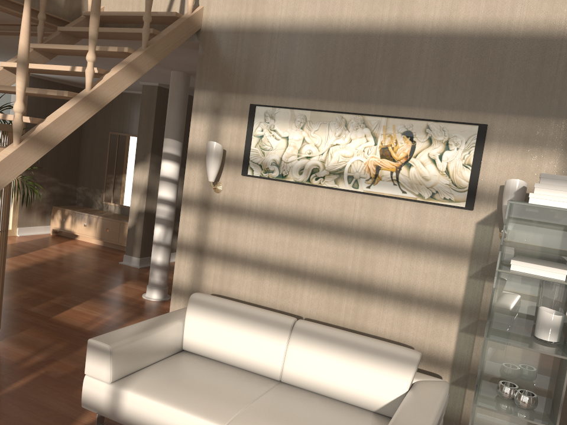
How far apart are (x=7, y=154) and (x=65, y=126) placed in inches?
14.4

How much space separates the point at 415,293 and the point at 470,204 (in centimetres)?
62

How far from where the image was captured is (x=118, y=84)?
3.11m

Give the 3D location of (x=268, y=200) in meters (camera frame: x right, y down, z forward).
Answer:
(-0.10, -0.08, 3.55)

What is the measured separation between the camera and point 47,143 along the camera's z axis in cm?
273

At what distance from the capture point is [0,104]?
7.36m

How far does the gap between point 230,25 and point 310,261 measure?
67.6 inches

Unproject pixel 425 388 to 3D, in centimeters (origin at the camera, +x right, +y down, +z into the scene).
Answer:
(74, 91, 271)

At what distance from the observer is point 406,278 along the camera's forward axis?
3.17m

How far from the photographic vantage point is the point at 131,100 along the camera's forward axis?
8.26 m

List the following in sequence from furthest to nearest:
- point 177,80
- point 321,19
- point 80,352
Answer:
point 177,80 > point 80,352 > point 321,19

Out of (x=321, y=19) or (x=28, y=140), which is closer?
(x=28, y=140)

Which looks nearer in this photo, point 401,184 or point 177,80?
point 401,184

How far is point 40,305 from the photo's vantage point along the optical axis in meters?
4.95

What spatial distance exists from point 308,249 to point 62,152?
633 centimetres

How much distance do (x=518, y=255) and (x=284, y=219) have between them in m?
1.47

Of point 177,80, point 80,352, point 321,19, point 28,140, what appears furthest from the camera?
point 177,80

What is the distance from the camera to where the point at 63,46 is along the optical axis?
11.3ft

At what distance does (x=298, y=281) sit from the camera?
137 inches

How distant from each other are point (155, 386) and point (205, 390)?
0.26 metres

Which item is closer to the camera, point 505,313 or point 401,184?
point 505,313

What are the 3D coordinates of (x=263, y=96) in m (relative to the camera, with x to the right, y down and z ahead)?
(-0.14, -0.79, 3.54)

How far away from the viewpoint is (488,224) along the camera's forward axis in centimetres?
296
